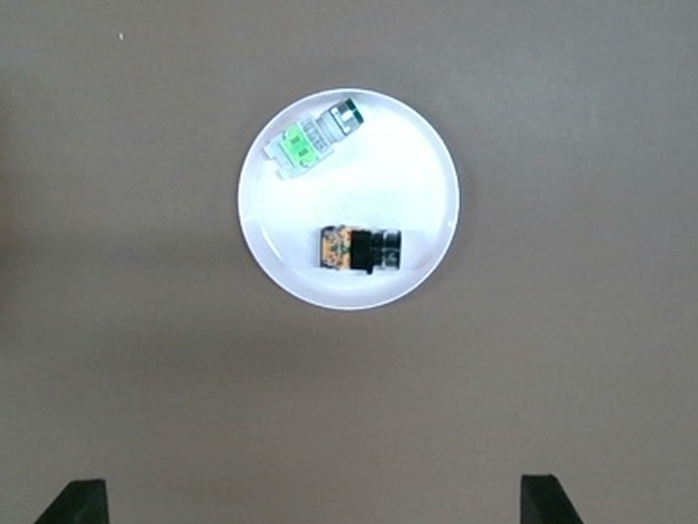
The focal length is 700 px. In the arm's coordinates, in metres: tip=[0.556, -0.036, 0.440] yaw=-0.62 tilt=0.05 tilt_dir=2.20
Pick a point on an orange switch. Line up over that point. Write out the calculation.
Orange switch: pixel (360, 250)
Where the gripper would land: (368, 257)
Error right in the picture ≈ -0.006 m
Error up in the picture ≈ 0.007 m
Picture right, in the arm's axes = (cos(yaw), sin(yaw)) = (cos(-0.62), sin(-0.62)) = (0.814, -0.581)
Picture up, in the arm's axes = (-sin(yaw), cos(yaw)) = (0.581, 0.814)
Move = error right × picture right + error up × picture up = -0.006 × (0.814, -0.581) + 0.007 × (0.581, 0.814) = (-0.001, 0.009) m
Target = tip + move = (0.556, -0.036) + (-0.001, 0.009) = (0.555, -0.027) m
Distance to move = √((-0.001)² + 0.009²) = 0.009 m
Lined up before moving (within 0.02 m)? 0.009 < 0.02, so yes
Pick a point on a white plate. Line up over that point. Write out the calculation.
White plate: pixel (433, 219)
Where the gripper would land: (368, 257)
Error right in the picture ≈ 0.055 m
Error up in the picture ≈ 0.030 m
Picture right, in the arm's axes = (cos(yaw), sin(yaw)) = (cos(-0.62), sin(-0.62)) = (0.814, -0.581)
Picture up, in the arm's axes = (-sin(yaw), cos(yaw)) = (0.581, 0.814)
Move = error right × picture right + error up × picture up = 0.055 × (0.814, -0.581) + 0.030 × (0.581, 0.814) = (0.062, -0.008) m
Target = tip + move = (0.556, -0.036) + (0.062, -0.008) = (0.618, -0.044) m
Distance to move = √(0.062² + (-0.008)²) = 0.063 m
Lined up before moving (within 0.02 m)? 0.063 ≥ 0.02, so no
